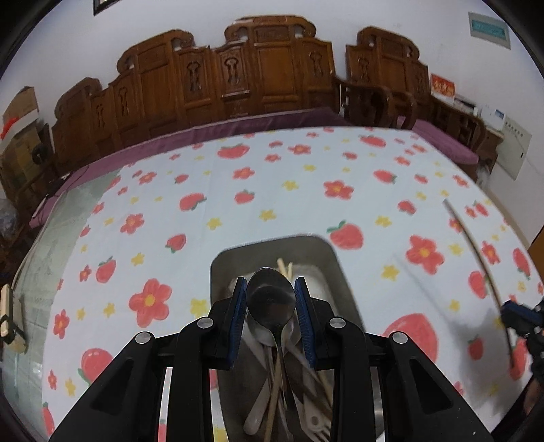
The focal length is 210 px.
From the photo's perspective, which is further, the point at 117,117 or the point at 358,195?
the point at 117,117

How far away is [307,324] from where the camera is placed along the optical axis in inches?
3.19

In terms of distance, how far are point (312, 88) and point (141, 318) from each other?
4.204 feet

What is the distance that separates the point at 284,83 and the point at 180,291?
1183 millimetres

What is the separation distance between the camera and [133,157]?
860 mm

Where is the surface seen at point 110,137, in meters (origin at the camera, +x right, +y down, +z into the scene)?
(-1.057, -0.613, 0.966)

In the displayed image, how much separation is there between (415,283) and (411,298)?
0.079ft

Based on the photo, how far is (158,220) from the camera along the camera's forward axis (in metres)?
0.332

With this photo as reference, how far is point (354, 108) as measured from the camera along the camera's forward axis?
0.829 m

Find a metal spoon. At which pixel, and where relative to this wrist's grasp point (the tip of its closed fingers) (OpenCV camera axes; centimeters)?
(270, 303), offset (0.0, 0.7, -1.4)

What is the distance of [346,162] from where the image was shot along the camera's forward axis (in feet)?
1.367

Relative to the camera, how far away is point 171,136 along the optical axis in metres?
0.968

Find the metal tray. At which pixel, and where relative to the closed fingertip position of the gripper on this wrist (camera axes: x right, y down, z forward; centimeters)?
(340, 272), offset (6.5, 0.4, 5.5)

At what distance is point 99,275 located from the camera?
255 millimetres

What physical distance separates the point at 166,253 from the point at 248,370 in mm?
202

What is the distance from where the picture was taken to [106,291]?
0.771ft

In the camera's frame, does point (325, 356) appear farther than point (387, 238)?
No

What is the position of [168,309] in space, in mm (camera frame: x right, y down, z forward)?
(-125, 96, 220)

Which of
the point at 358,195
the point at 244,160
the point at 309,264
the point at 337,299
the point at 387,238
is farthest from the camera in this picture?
the point at 244,160
